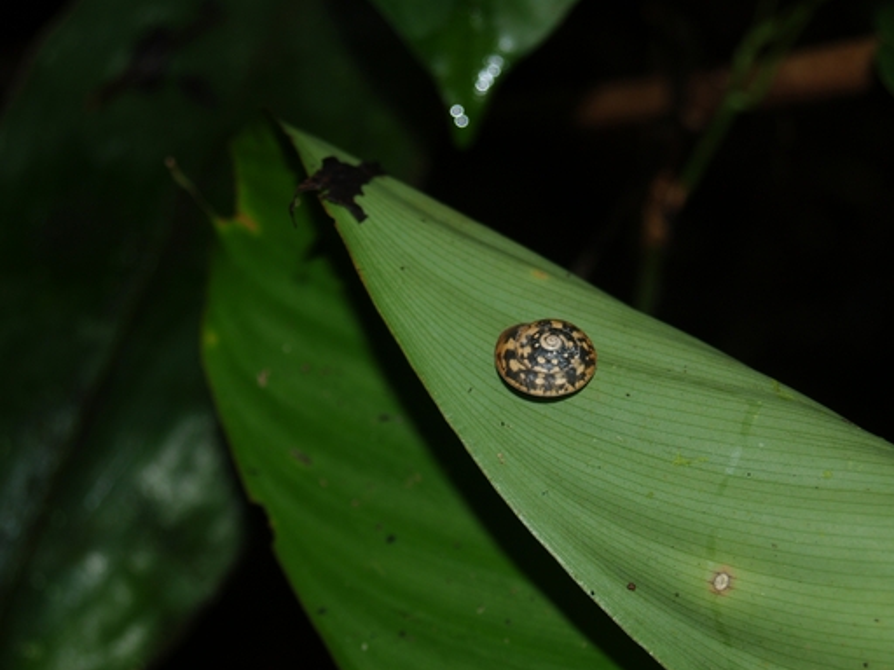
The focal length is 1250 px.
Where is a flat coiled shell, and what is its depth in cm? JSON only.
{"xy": [545, 358], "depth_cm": 21.1}
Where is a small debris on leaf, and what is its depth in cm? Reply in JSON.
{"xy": [339, 184], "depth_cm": 21.2}
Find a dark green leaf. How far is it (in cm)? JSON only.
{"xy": [398, 510], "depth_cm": 23.8}
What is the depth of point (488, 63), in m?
0.260
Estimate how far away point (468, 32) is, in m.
0.260
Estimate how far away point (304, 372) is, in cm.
24.9
